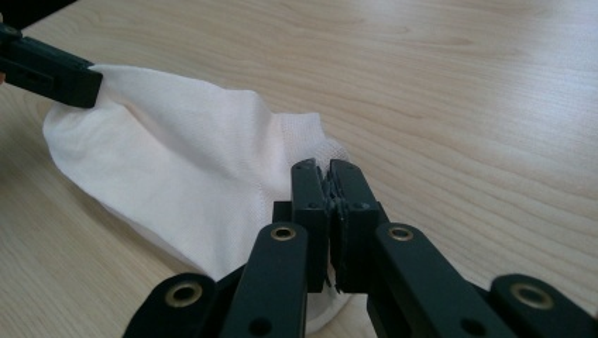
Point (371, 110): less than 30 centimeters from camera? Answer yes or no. Yes
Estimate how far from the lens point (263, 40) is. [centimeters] 28.2 centimeters
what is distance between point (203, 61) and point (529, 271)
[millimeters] 273 millimeters
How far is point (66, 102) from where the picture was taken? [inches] 6.6 inches
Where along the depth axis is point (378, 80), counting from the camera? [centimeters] 22.5 centimeters
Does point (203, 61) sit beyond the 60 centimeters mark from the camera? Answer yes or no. No
